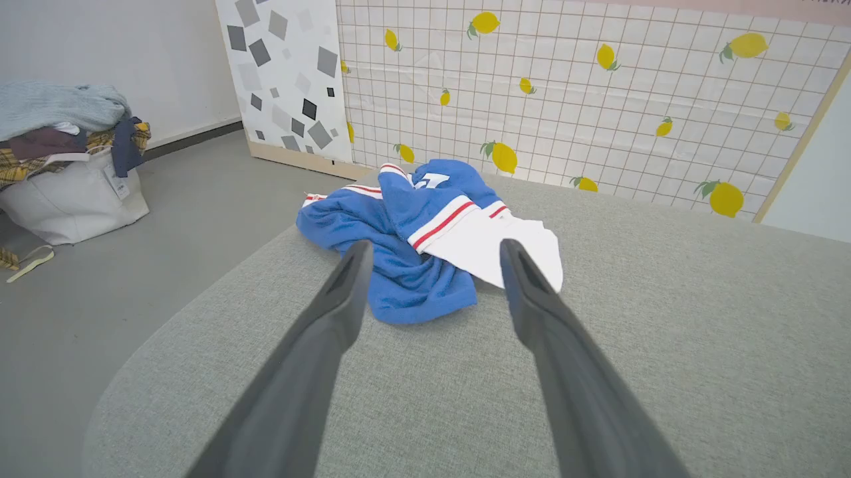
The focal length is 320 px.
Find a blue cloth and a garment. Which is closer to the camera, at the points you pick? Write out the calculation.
Blue cloth: at (90, 110), depth: about 88.8 cm
Garment: at (450, 198), depth: about 31.0 cm
Compare the depths: 31.0 < 88.8
Closer to the camera: garment
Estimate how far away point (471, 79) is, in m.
0.923
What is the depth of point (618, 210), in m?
0.412
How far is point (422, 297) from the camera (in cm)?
26.8
